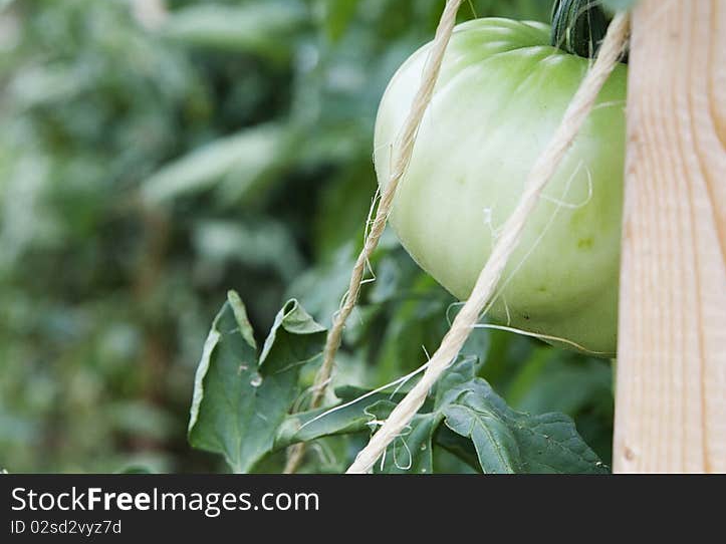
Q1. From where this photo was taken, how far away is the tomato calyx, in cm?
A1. Approximately 31.0 centimeters.

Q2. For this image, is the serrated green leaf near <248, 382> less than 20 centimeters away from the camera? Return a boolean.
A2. False

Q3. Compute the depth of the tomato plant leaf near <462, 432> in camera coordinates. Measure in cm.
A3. Depth: 29.8 centimeters.

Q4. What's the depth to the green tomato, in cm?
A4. The camera is 28.4 centimeters from the green tomato.

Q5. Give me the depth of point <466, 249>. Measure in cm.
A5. Depth: 29.0 centimeters.

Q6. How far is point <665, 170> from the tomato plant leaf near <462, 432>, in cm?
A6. Looks like 6.8 centimeters.

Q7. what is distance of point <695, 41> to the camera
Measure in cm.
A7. 26.3 centimeters.

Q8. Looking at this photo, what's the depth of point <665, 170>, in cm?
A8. The depth is 26.6 centimeters.

